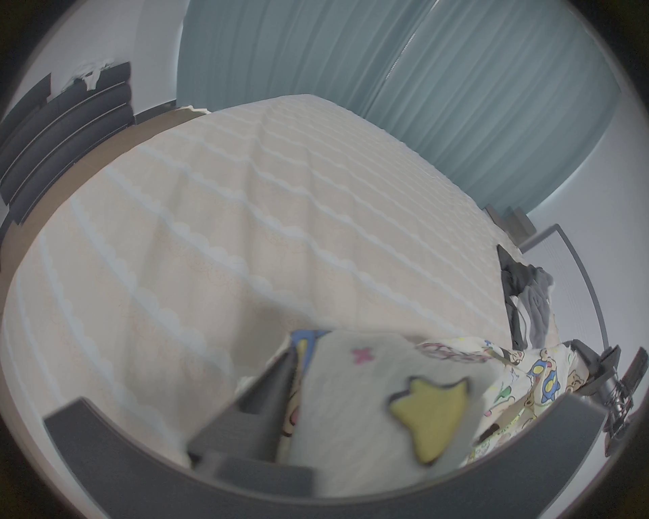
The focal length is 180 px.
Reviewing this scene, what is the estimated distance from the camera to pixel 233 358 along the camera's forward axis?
0.384 ft

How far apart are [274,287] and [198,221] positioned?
11.6 cm

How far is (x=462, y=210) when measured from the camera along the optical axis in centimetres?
61.7

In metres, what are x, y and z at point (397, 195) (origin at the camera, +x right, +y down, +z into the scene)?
(0.173, -0.151, 0.384)

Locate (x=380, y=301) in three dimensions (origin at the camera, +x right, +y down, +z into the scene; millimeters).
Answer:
(68, 52, 204)

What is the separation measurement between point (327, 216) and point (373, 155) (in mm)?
375

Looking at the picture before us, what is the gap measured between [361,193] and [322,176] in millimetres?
81

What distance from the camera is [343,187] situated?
306 mm

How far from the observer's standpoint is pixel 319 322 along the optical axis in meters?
0.161

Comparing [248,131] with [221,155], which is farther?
[248,131]

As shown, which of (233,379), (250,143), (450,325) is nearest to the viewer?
(233,379)

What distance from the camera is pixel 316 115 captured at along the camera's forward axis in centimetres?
52.0

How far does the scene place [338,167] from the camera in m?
0.345

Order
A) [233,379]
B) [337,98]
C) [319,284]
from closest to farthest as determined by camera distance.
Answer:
[233,379] → [319,284] → [337,98]

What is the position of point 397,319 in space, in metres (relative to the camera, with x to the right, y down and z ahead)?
(0.090, 0.075, 0.199)

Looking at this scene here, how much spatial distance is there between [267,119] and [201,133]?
0.619ft

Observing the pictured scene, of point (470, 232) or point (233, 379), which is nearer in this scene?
point (233, 379)

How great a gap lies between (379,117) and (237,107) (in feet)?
3.199

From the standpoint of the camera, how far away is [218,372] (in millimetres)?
108

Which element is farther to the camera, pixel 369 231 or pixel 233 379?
pixel 369 231

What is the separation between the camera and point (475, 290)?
0.326m

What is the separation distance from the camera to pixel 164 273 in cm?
12.8

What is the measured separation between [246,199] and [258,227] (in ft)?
0.162
